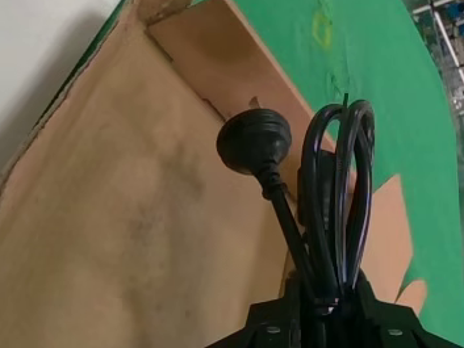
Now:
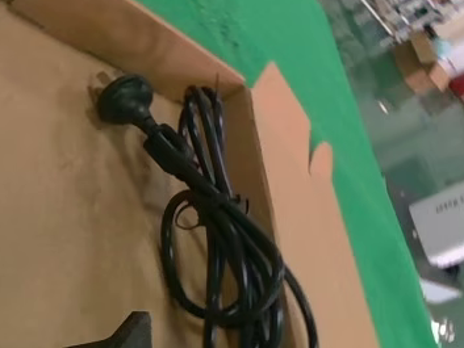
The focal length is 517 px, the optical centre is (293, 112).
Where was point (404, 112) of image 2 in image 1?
out of view
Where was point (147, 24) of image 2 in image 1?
[281, 92]
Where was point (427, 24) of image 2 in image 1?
out of view
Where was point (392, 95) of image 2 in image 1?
out of view
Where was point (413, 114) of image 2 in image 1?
out of view
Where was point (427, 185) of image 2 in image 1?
out of view
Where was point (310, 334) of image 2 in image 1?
out of view
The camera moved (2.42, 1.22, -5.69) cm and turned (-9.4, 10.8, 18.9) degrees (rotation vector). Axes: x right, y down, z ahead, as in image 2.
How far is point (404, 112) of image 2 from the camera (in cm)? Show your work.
In image 1: out of view, so can't triangulate
Depth by eye ≈ 468.5 cm
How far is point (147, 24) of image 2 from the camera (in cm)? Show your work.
In image 1: (281, 92)
Lens distortion: small
Corrected for the turn = (281, 92) rotated by (9.4, -10.8, -18.9) degrees = (162, 27)
Disparity in x = 162 - 147 = 15 px
Pixels from centre = 162 - 293 = -131 px
Depth = (focal length * move right - pixels from centre * move ahead) / disparity = (517 * 2.42 - (-131) * (-5.69)) / 15 = (1251.14 - 745.39) / 15 = 505.75 / 15 = 33.7 cm
